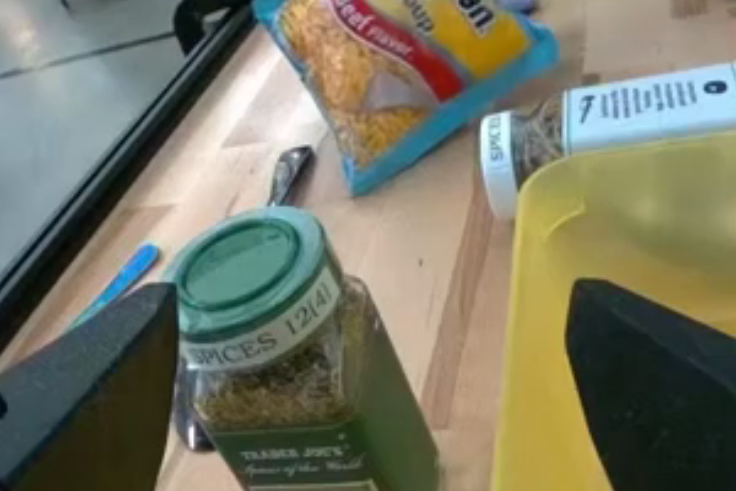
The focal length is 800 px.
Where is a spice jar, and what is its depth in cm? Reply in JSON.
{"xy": [717, 96], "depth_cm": 28.2}
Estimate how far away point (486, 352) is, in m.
0.282
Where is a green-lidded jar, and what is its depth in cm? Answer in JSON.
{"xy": [307, 408], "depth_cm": 19.3}
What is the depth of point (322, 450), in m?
0.198
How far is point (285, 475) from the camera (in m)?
0.207
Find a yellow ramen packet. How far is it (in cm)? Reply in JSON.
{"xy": [406, 47], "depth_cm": 40.2}
